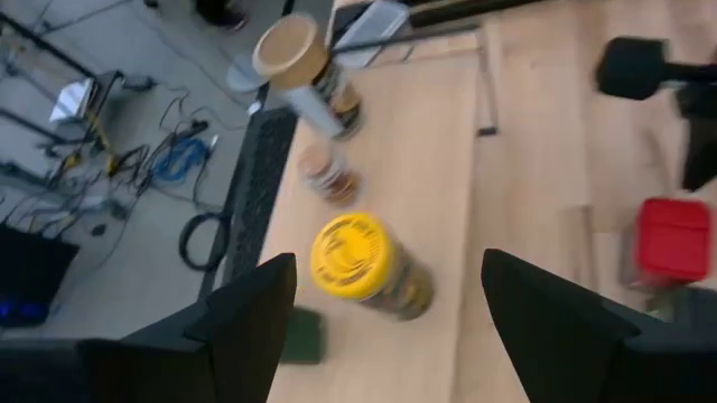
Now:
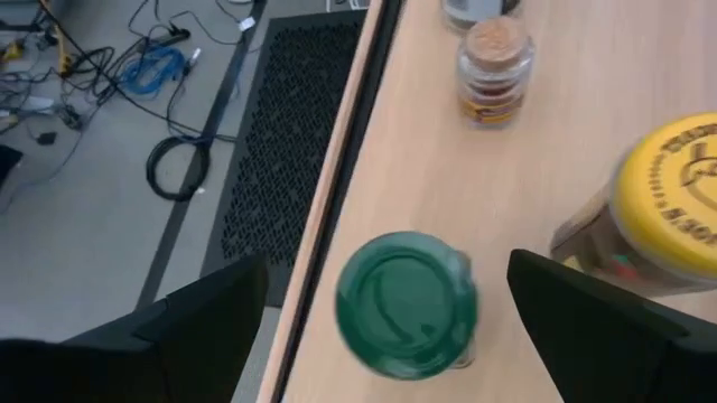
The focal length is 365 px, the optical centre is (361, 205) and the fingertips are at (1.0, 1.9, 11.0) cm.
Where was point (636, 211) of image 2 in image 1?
[311, 270]
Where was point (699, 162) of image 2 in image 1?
[332, 243]
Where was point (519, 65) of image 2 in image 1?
[330, 172]
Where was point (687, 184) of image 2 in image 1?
[326, 255]
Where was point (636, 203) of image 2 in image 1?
[310, 266]
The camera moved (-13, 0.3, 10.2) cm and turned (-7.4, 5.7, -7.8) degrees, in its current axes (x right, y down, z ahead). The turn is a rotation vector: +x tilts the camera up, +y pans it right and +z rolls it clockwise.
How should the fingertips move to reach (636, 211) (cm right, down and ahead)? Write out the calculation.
Same point in image 1: (311, 270)
Lens distortion: small
With the camera's turn undone = (311, 270) rotated by (7.4, -5.7, 7.8) degrees = (269, 213)
Parallax in x = 269 - 636 = -367 px
Pixels from centre = 269 - 361 = -92 px
Depth = (focal length · move right - pixels from centre · move ahead) / parallax = (365 · (-13) - (-92) · 10.2) / (-367) = (-4745 - (-938.4)) / (-367) = -3806.6 / (-367) = 10.4 cm
Right of the camera ≈ 8.0 cm
Down from the camera ≈ 0.2 cm
Offset = (right, down, depth) - fingertips = (8.0, 0.2, 10.4) - (1.0, 1.9, 11.0) = (7.0, -1.7, -0.6) cm
Would closing now pinch that exact spot? no
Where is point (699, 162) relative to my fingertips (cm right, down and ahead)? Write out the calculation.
Same point in image 1: (332, 243)
Lens distortion: small
With the camera's turn undone = (332, 243) rotated by (7.4, -5.7, 7.8) degrees = (294, 189)
Parallax in x = 294 - 699 = -405 px
Pixels from centre = 294 - 361 = -67 px
Depth = (focal length · move right - pixels from centre · move ahead) / parallax = (365 · (-13) - (-67) · 10.2) / (-405) = (-4745 - (-683.4)) / (-405) = -4061.6 / (-405) = 10.0 cm
Right of the camera = (x - centre x) · depth / focal length = (699 - 361) · 10.0 / 365 = 9.3 cm
Down from the camera = (y - centre y) · depth / focal length = (162 - 205) · 10.0 / 365 = -1.2 cm
Offset = (right, down, depth) - fingertips = (9.3, -1.2, 10.0) - (1.0, 1.9, 11.0) = (8.3, -3.1, -1.0) cm
Would closing now pinch that exact spot? no
